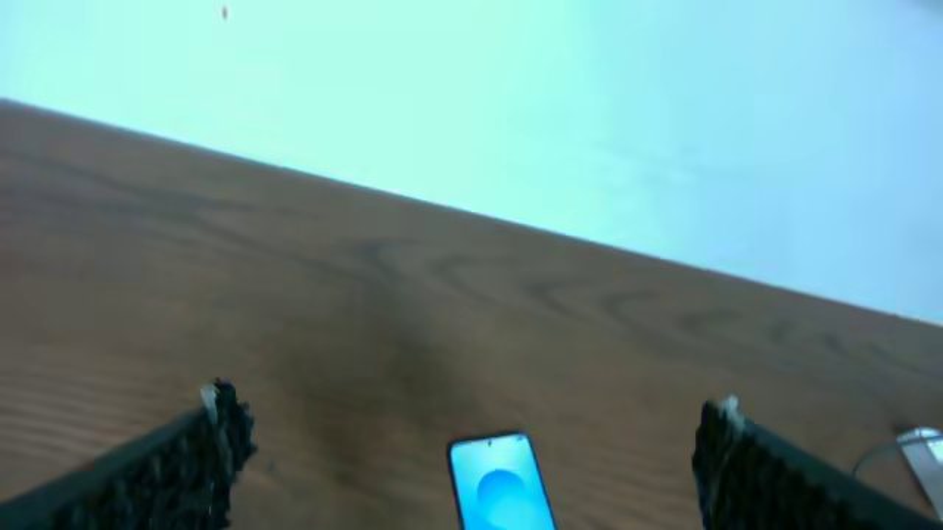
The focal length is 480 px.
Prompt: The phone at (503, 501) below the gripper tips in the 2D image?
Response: yes

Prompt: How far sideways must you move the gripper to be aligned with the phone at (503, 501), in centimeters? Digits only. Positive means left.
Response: -2.2

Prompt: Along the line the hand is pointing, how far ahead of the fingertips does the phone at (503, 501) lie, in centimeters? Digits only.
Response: 18.9

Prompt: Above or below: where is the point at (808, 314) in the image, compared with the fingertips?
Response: above

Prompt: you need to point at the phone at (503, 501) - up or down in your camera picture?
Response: down

